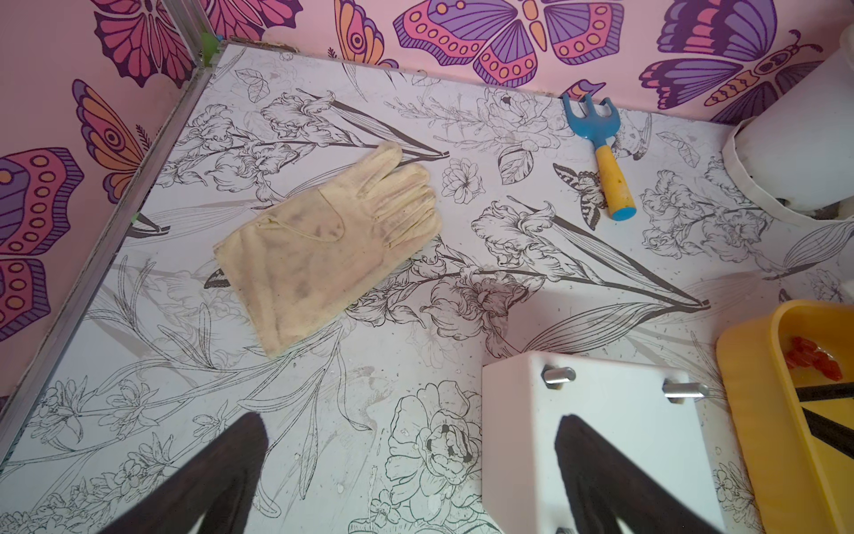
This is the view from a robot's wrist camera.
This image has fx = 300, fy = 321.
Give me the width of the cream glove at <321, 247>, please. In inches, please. roughly 5in
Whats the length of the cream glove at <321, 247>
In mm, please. It's about 232mm long.
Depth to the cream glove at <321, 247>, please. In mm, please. Looks like 322mm.
